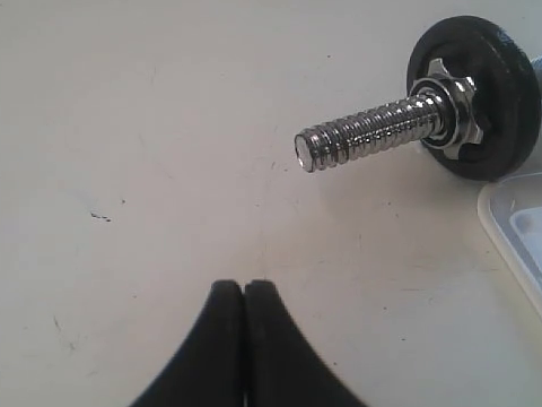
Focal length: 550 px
Distance of the spot at pixel (509, 230) from camera < 200 millimeters? Return a boolean. False
Distance of the spot at pixel (269, 28) from camera < 1100 millimeters? Return a boolean. True
Distance of the spot at pixel (309, 266) from camera < 100 millimeters? Return a boolean. False
